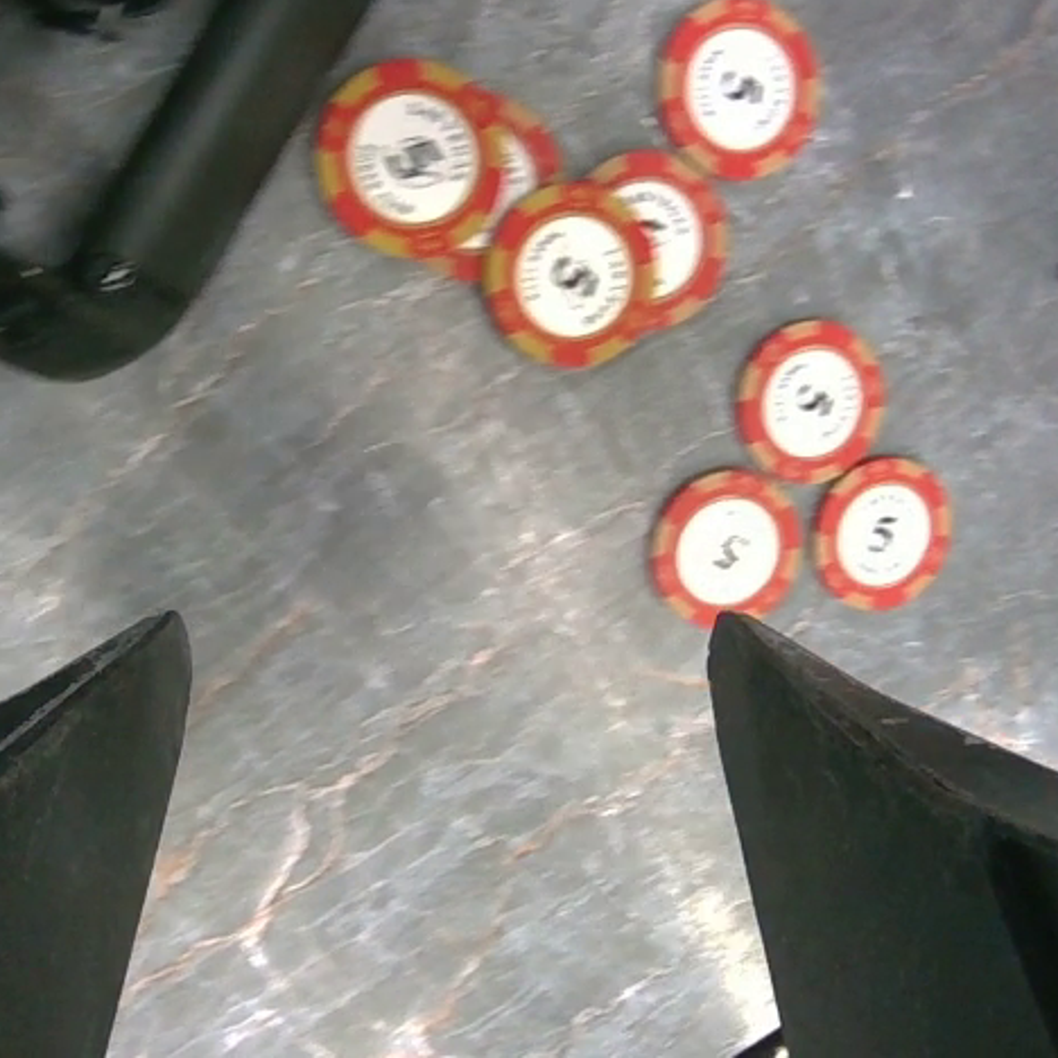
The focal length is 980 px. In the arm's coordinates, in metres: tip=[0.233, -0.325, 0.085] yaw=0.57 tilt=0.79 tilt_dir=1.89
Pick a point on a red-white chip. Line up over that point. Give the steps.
Red-white chip: at (722, 554)
Where the gripper would land: (371, 561)
Gap right in the picture ≈ 0.087 m
Gap up in the picture ≈ -0.002 m
Picture right, in the arm's axes = (cos(yaw), sin(yaw)) = (cos(0.57), sin(0.57)) = (0.842, 0.540)
Picture up, in the arm's axes = (-sin(yaw), cos(yaw)) = (-0.540, 0.842)
Move = gap right · picture right + gap up · picture up = 0.087 · (0.842, 0.540) + (-0.002) · (-0.540, 0.842) = (0.074, 0.045) m
Goal = tip + move = (0.233, -0.325) + (0.074, 0.045) = (0.307, -0.280) m
Length of the move = √(0.074² + 0.045²) = 0.087 m
Lined up already (within 0.02 m)? 0.087 ≥ 0.02, so no
